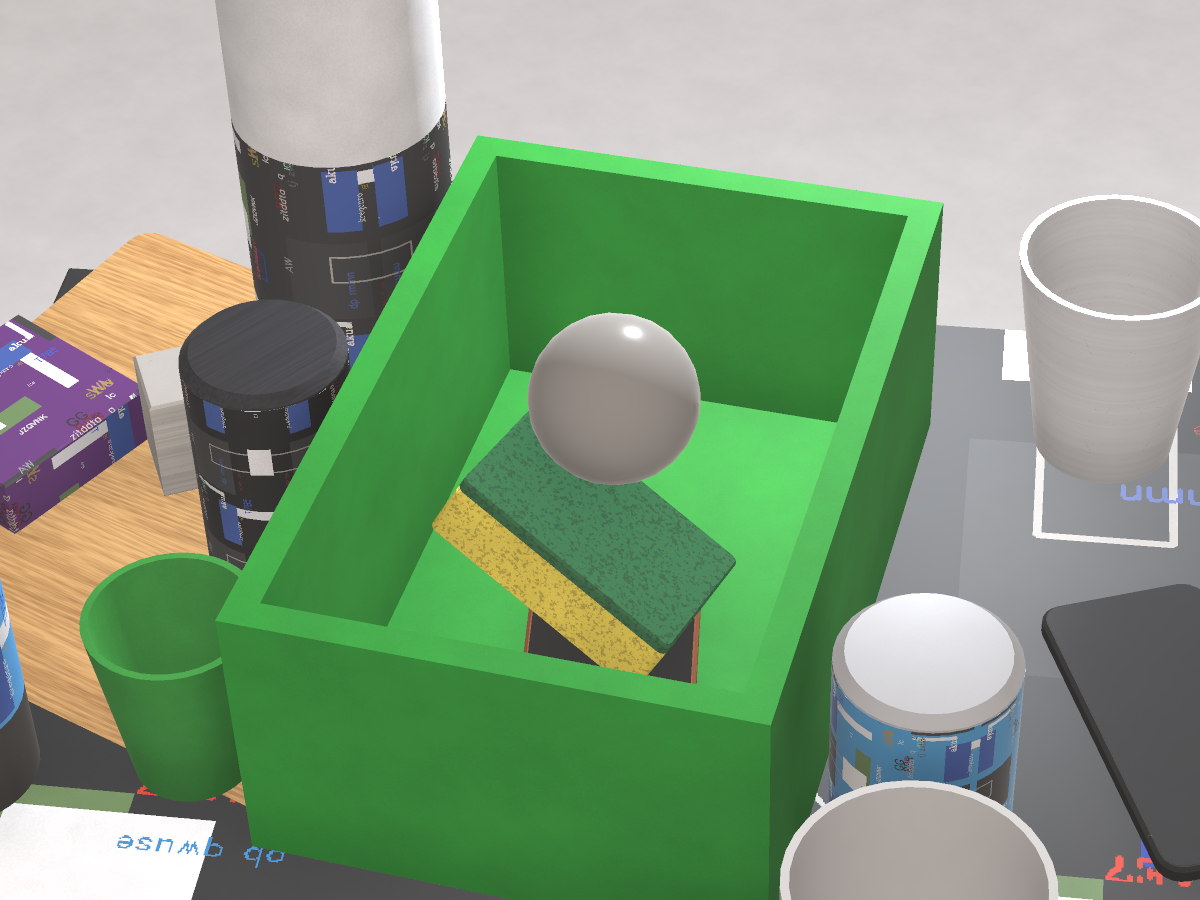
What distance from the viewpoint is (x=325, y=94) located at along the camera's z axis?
114.2 centimetres

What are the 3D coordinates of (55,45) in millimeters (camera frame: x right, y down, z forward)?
(-558, -415, 2999)

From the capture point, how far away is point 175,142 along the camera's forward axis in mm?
2864

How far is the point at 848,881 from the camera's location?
100.2 centimetres

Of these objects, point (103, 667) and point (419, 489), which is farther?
point (419, 489)

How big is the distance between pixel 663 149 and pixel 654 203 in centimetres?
162.1

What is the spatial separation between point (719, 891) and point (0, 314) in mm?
1752

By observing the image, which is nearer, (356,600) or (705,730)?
(705,730)

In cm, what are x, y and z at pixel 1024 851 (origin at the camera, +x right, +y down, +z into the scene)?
(14.0, 13.2, 96.5)

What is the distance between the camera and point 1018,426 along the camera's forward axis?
4.170ft

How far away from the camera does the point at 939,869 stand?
100.2cm

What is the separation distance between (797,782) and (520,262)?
0.304m

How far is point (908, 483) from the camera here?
1234mm

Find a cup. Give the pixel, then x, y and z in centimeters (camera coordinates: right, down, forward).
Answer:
(1103, 360), at (20.4, -3.6, 118.7)

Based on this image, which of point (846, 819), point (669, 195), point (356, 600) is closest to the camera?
point (846, 819)

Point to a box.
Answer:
(57, 420)

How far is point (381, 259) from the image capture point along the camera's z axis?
120.0 cm

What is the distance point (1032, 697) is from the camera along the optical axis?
1.150m

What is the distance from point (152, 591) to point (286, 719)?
0.325 feet
